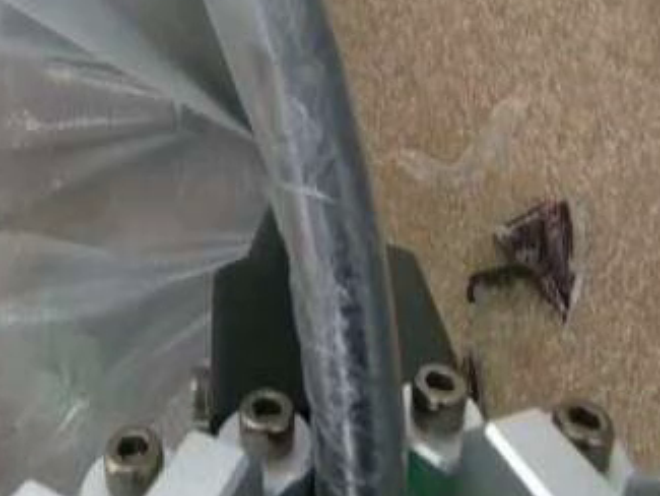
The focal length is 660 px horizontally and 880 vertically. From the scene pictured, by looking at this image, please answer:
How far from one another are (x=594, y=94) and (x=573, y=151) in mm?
26

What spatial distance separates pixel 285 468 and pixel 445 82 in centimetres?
35.3

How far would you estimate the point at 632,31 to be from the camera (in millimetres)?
378

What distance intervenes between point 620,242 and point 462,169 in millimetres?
89

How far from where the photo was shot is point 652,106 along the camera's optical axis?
1.203 feet

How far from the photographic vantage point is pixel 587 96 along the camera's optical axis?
382mm

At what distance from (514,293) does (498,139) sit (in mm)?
69

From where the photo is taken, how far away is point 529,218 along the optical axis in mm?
384

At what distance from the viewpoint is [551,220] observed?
378 mm

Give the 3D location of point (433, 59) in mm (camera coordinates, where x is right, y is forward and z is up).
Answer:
(63, 428, 89)

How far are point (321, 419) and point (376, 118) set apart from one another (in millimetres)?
360

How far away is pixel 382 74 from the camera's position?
442 millimetres

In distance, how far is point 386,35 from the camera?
44.6 centimetres

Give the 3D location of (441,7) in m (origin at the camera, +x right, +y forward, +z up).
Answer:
(0.069, 0.432, 0.115)

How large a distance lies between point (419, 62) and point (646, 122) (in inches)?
5.15

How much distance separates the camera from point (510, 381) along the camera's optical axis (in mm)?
372

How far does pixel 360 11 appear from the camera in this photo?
458 millimetres

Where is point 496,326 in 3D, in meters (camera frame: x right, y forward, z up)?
(0.090, 0.381, -0.032)
